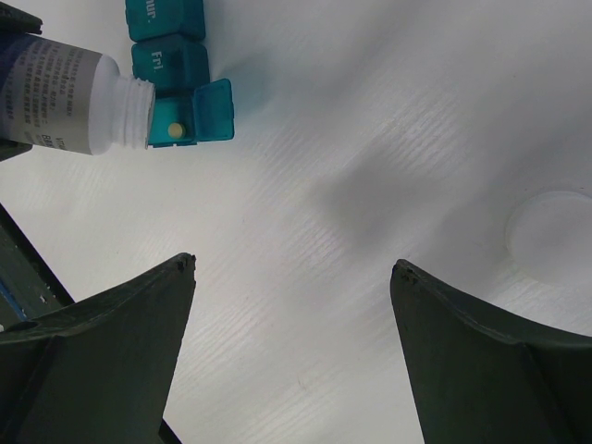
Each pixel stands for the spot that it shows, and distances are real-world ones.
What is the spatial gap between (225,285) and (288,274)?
0.165 feet

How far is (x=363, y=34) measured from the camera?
0.176 meters

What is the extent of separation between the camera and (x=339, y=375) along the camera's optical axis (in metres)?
0.224

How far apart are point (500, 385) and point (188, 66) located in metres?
0.200

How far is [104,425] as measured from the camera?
83mm

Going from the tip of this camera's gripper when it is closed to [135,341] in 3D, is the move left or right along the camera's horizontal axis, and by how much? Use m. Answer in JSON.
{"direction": "left", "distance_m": 0.041}

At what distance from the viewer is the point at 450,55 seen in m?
0.162

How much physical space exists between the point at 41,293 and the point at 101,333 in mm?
332

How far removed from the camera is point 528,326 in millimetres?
80

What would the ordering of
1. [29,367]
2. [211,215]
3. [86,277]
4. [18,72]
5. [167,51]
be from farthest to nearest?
[86,277], [211,215], [167,51], [18,72], [29,367]

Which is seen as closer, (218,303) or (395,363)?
(395,363)

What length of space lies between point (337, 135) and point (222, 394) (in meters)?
0.208

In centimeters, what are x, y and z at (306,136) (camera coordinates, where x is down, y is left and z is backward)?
(-4.7, -0.5, -19.9)

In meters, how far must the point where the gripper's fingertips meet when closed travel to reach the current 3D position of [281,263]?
0.075

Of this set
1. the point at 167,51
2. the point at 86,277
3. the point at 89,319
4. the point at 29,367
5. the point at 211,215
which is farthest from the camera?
the point at 86,277

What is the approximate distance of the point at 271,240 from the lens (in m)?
0.224

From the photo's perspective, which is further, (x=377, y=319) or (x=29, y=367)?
(x=377, y=319)

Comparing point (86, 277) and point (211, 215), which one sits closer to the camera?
point (211, 215)

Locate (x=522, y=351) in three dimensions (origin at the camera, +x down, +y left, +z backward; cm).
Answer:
(2.2, -3.9, -6.2)

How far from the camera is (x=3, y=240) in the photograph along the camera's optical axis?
0.348 m

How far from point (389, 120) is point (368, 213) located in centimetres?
4.9

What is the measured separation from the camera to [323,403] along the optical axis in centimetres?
23.4

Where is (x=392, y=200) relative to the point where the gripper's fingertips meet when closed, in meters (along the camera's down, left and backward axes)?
(-0.029, -0.052, -0.038)

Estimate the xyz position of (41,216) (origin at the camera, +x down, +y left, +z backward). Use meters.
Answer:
(-0.004, 0.227, -0.317)

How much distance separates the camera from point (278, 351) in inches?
9.44

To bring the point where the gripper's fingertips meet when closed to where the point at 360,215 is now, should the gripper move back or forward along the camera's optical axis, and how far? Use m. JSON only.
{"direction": "forward", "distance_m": 0.047}

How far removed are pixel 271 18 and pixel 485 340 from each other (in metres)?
0.187
